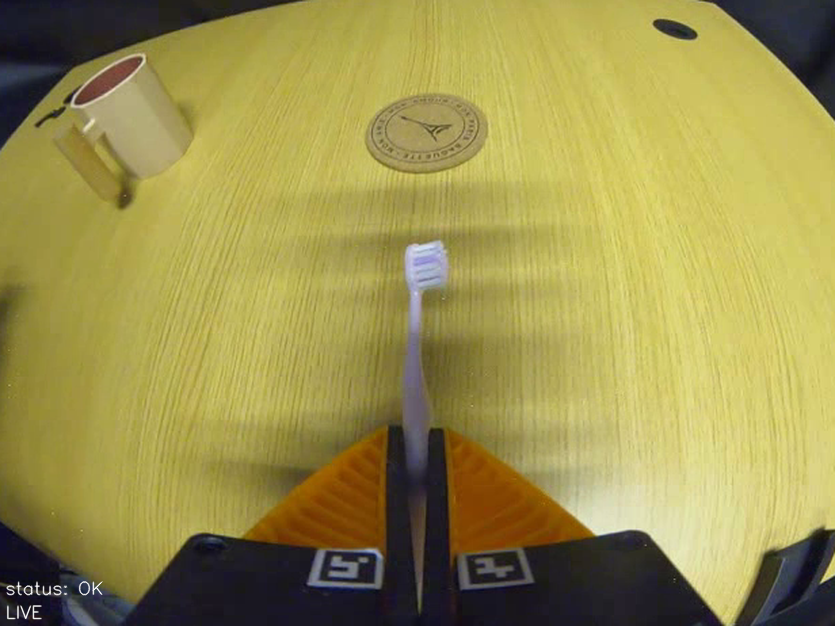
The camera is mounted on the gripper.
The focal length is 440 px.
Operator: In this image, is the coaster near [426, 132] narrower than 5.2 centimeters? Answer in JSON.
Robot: {"answer": false}
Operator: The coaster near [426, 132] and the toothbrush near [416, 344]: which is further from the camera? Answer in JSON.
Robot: {"answer": "coaster"}
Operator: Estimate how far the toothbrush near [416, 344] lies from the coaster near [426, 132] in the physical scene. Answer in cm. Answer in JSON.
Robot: {"answer_cm": 20.3}
